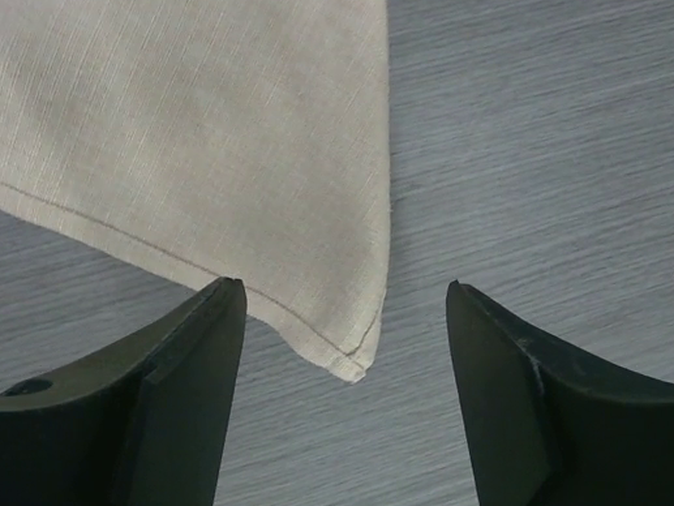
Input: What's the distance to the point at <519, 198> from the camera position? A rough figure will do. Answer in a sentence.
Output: In this image, the depth of the point at <519, 198> is roughly 21 cm.
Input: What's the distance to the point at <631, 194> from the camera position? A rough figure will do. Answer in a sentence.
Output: In this image, the depth of the point at <631, 194> is roughly 22 cm.
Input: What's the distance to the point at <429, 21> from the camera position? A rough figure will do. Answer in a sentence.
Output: In this image, the depth of the point at <429, 21> is roughly 19 cm.
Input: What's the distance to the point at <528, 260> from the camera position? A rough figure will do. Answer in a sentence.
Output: In this image, the depth of the point at <528, 260> is roughly 22 cm.
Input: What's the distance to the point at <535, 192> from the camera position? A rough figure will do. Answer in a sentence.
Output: In this image, the depth of the point at <535, 192> is roughly 21 cm.
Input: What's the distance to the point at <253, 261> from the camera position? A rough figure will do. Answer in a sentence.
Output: In this image, the depth of the point at <253, 261> is roughly 20 cm.
